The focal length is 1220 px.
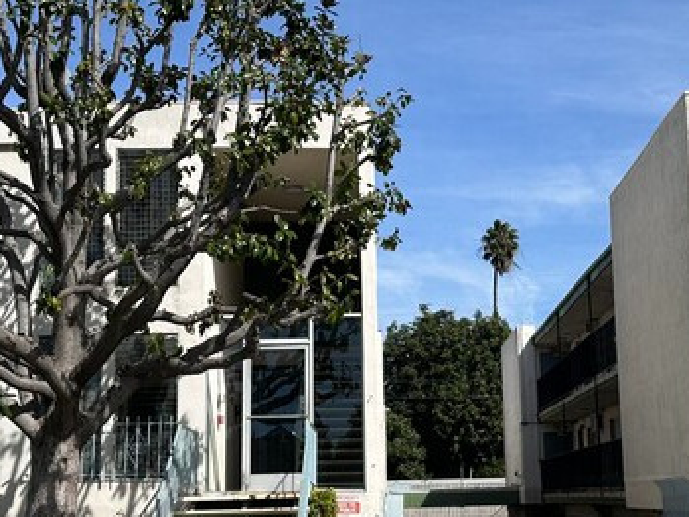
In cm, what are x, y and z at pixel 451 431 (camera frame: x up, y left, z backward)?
(-889, -550, -6235)

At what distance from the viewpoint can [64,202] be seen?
1433cm

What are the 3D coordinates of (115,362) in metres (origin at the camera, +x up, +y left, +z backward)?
(-1.61, 3.50, -19.09)

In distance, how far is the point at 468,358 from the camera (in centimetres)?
6278

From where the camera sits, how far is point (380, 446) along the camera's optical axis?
22.0m

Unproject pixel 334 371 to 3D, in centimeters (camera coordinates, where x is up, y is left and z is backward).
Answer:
(-198, 16, -2127)

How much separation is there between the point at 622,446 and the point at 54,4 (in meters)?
14.5

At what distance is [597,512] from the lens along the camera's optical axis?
2914cm

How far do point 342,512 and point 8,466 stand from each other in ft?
16.8

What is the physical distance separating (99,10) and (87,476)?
7.11 m

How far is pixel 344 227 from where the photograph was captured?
15477 mm

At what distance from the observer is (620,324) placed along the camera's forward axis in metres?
24.3

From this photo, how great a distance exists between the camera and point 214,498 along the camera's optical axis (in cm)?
1760

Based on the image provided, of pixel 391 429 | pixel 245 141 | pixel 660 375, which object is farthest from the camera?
pixel 391 429

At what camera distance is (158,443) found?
18.8 meters

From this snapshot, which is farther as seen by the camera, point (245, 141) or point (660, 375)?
point (660, 375)

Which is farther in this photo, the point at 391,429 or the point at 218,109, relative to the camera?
the point at 391,429

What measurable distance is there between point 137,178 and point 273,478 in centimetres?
845

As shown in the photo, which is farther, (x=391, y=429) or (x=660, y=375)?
(x=391, y=429)

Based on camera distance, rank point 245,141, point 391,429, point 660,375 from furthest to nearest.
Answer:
1. point 391,429
2. point 660,375
3. point 245,141

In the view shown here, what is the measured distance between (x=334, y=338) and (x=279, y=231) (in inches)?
302

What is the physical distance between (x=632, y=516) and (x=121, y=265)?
43.7ft

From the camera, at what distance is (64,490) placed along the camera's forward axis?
48.3 ft
